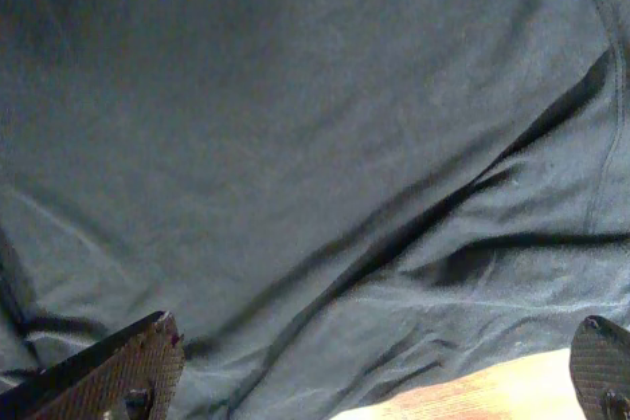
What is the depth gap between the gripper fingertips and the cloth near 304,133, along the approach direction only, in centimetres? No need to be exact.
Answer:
21
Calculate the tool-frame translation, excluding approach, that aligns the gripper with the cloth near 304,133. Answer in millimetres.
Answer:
51 left and 25 down
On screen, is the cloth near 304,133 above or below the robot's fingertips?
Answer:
above
